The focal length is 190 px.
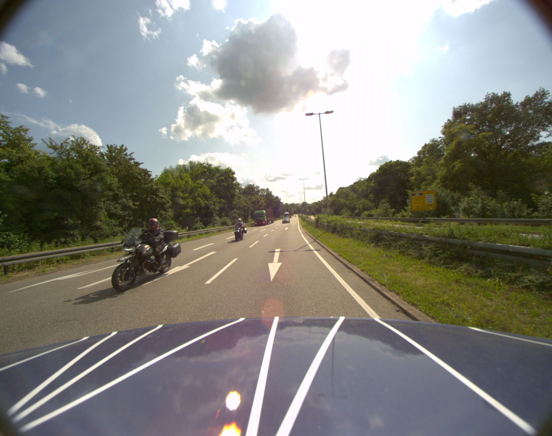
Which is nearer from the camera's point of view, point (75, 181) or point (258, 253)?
point (258, 253)

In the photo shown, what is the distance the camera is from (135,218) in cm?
1655

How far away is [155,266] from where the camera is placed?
5346 millimetres

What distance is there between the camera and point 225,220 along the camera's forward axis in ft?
120

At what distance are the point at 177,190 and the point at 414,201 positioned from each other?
1205 inches

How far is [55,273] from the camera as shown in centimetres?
754

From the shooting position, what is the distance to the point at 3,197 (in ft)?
32.4

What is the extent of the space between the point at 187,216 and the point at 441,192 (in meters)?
33.6

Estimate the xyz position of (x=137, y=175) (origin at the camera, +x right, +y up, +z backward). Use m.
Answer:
(-12.42, 3.97, -17.30)

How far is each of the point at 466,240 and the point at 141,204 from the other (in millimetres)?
22334

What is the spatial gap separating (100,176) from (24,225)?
447 cm

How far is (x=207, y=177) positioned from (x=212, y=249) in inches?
1226

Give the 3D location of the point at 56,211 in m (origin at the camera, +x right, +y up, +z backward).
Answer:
(-12.34, 0.47, -10.82)

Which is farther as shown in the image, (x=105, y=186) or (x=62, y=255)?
(x=105, y=186)

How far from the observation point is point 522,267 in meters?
3.21

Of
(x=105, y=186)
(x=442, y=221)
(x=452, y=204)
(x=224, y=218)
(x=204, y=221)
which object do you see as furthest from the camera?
(x=224, y=218)

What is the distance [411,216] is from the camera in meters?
22.0

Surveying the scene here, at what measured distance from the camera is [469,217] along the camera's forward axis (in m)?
18.1

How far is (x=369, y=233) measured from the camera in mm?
8420

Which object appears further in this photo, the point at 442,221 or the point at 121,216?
the point at 442,221

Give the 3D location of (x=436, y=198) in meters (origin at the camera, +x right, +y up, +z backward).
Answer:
(19.47, 2.63, -23.65)

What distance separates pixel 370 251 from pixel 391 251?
0.98 metres

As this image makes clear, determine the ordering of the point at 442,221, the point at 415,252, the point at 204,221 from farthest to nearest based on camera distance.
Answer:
the point at 204,221, the point at 442,221, the point at 415,252
